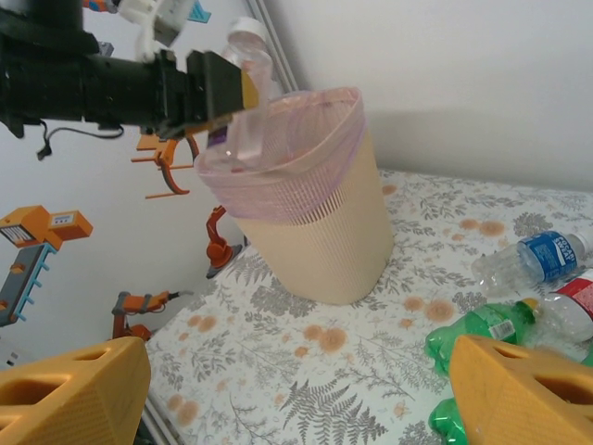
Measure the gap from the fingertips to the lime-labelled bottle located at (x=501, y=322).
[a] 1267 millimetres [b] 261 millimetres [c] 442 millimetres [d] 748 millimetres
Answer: c
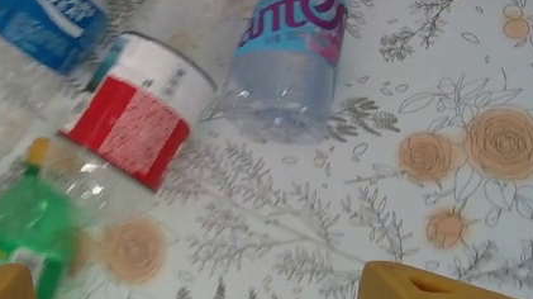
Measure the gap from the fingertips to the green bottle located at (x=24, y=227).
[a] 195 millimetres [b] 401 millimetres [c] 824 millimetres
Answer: a
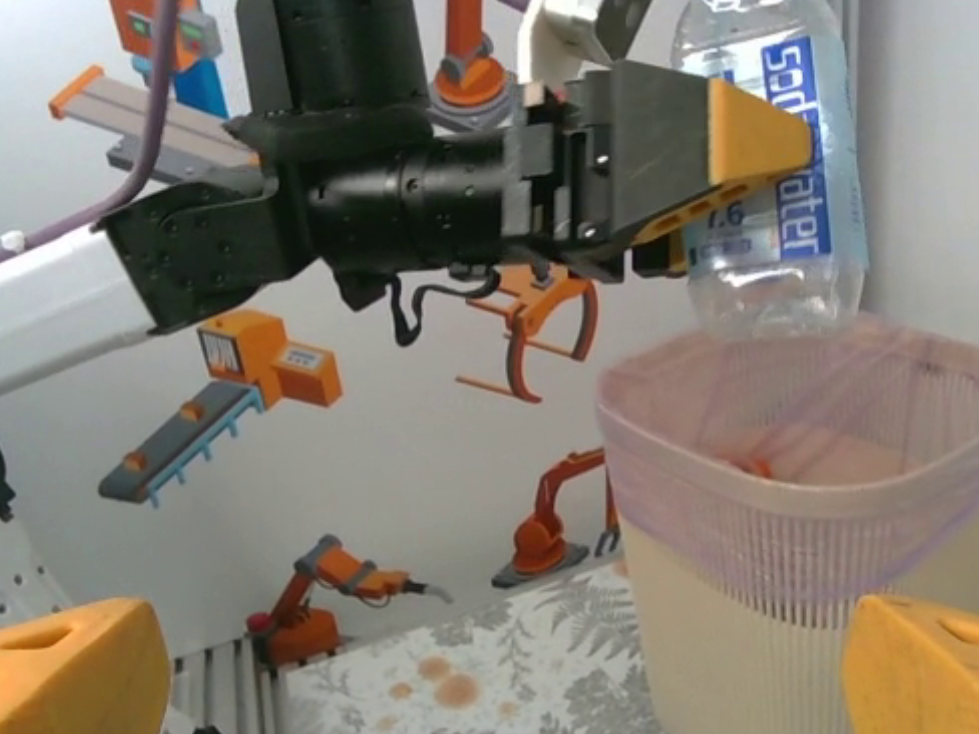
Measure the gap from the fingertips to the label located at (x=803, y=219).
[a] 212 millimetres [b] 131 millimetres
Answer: a
